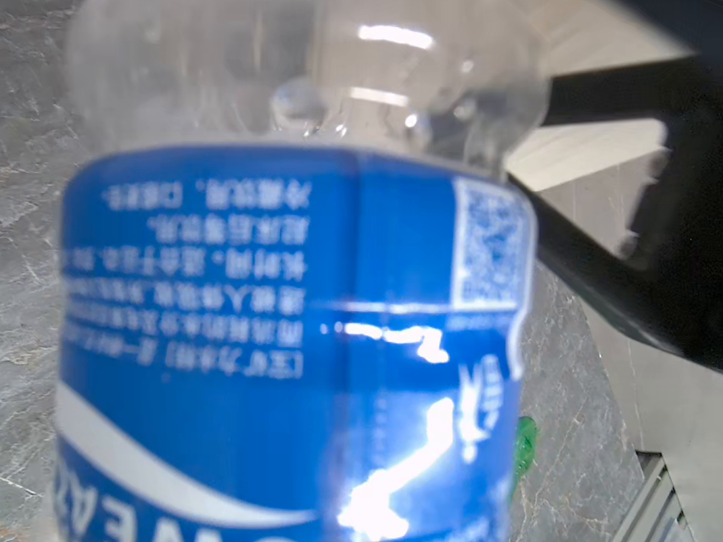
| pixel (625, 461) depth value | 24.5 inches |
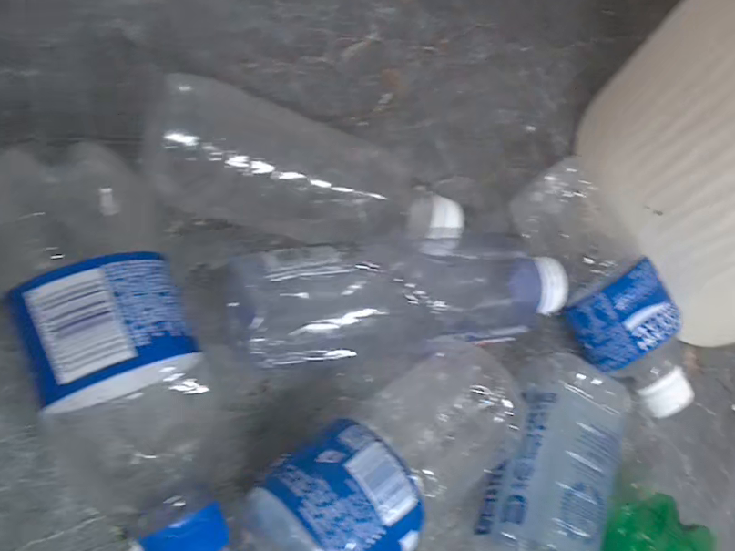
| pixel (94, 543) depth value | 10.8 inches |
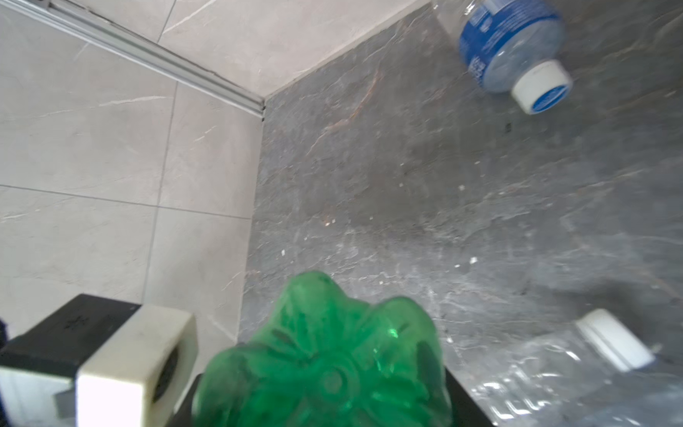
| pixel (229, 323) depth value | 25.2 inches |
